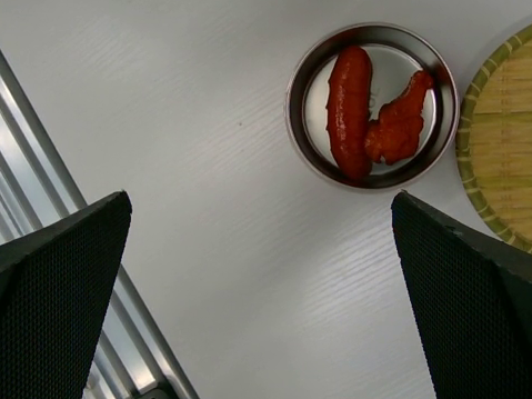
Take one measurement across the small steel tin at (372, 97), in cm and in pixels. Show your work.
True size ≈ 11.1 cm
Endpoints: (372, 23), (372, 188)
Size in the image = 188 - 23 = 165 px
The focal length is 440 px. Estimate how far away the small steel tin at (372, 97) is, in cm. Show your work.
Distance = focal length × true size / size in the image = 440 × 11.1 / 165 = 29.6 cm
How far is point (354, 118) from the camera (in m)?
0.303
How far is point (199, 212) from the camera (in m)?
0.363
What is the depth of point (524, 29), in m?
0.292
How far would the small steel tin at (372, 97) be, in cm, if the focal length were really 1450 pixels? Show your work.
Distance = focal length × true size / size in the image = 1450 × 11.1 / 165 = 97.5 cm
